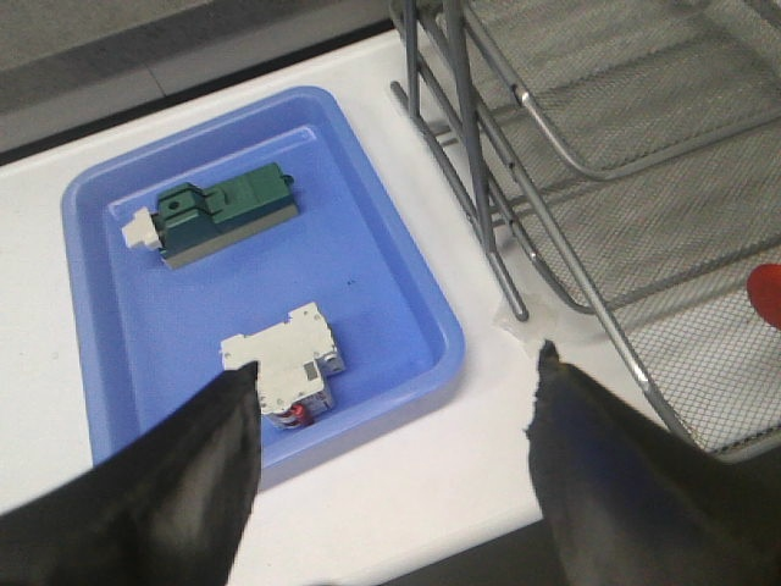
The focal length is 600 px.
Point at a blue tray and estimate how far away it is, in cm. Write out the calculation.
Position in the image: (153, 322)
Opposite edges: (81, 357), (404, 228)
Span in pixels = sqrt((404 - 81)^2 + (357 - 228)^2) = 348 px
True span: about 25.8 cm
Depth = focal length * true span / span in pixels = 600 * 25.8 / 348 = 44.5 cm
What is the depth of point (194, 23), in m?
0.560
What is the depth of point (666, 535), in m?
0.073
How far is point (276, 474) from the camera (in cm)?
40.2
